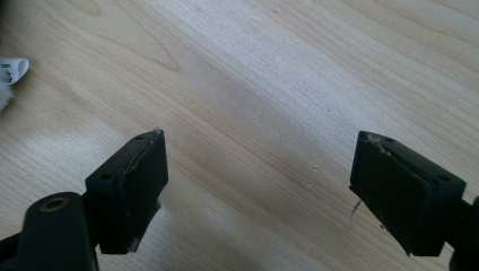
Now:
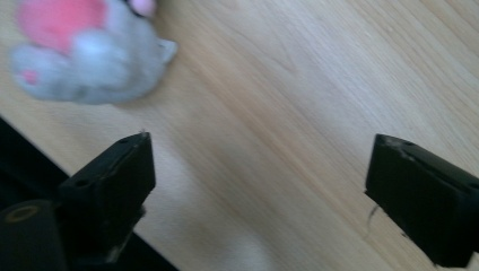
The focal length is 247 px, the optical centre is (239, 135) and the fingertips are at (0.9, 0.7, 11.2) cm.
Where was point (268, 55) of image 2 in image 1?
[146, 58]
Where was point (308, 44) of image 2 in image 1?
[190, 38]
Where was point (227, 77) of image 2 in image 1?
[102, 90]
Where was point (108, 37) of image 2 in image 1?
out of view
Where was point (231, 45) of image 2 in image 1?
[101, 54]
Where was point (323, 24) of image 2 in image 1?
[203, 15]
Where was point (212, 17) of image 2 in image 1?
[75, 27]
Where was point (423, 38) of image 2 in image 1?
[315, 13]
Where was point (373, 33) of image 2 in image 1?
[260, 16]
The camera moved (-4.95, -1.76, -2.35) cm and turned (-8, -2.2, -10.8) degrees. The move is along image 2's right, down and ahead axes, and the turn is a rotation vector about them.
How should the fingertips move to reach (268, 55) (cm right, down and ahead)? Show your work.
Same point in image 1: (146, 58)
Lens distortion: small
Corrected for the turn = (146, 58) rotated by (8, 2.2, 10.8) degrees = (171, 3)
Shift in x = 171 - 268 = -97 px
Pixels from centre = 171 - 239 = -68 px
Depth = (focal length × move right - pixels from centre × move ahead) / shift = (247 × (-4.95) - (-68) × (-2.35)) / (-97) = (-1222.65 - 159.8) / (-97) = -1382.45 / (-97) = 14.3 cm
Right of the camera = (x - centre x) × depth / focal length = (268 - 239) × 14.3 / 247 = 1.7 cm
Down from the camera = (y - centre y) × depth / focal length = (55 - 135) × 14.3 / 247 = -4.6 cm
From the fingertips = (right, down, depth) - fingertips = (1.7, -4.6, 14.3) - (0.9, 0.7, 11.2) = (0.8, -5.3, 3.1) cm
Is that point where the fingertips would close? no
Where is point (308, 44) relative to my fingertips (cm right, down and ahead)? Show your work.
Same point in image 1: (190, 38)
Lens distortion: small
Corrected for the turn = (190, 38) rotated by (8, 2.2, 10.8) degrees = (220, -11)
Shift in x = 220 - 308 = -88 px
Pixels from centre = 220 - 239 = -19 px
Depth = (focal length × move right - pixels from centre × move ahead) / shift = (247 × (-4.95) - (-19) × (-2.35)) / (-88) = (-1222.65 - 44.65) / (-88) = -1267.3 / (-88) = 14.4 cm
Right of the camera = (x - centre x) × depth / focal length = (308 - 239) × 14.4 / 247 = 4.0 cm
Down from the camera = (y - centre y) × depth / focal length = (44 - 135) × 14.4 / 247 = -5.3 cm
From the fingertips = (right, down, depth) - fingertips = (4.0, -5.3, 14.4) - (0.9, 0.7, 11.2) = (3.1, -6.0, 3.2) cm
Is that point where the fingertips would close? no
